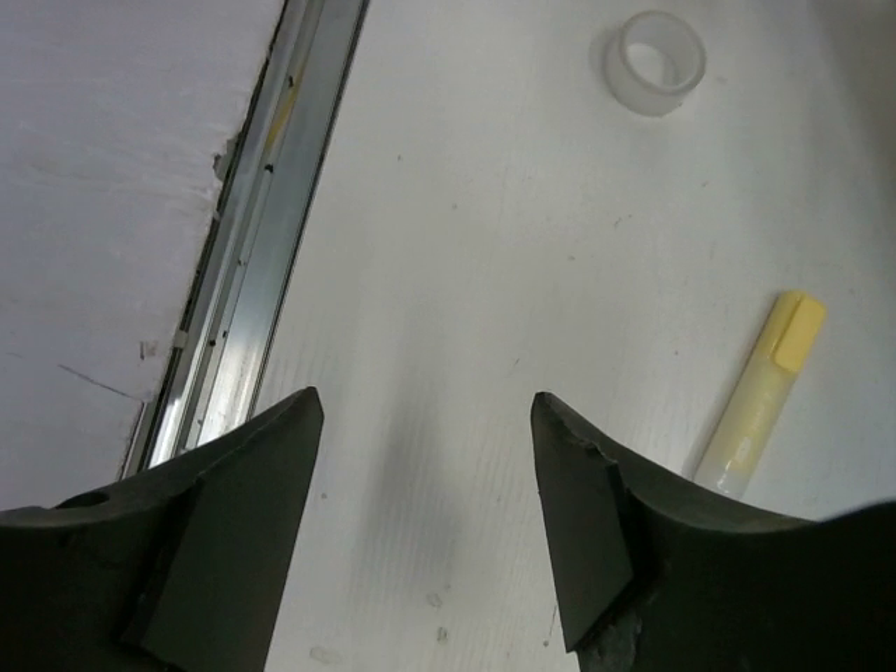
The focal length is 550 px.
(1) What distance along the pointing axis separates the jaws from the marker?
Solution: 2.7 in forward.
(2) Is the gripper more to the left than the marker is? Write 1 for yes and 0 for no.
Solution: 1
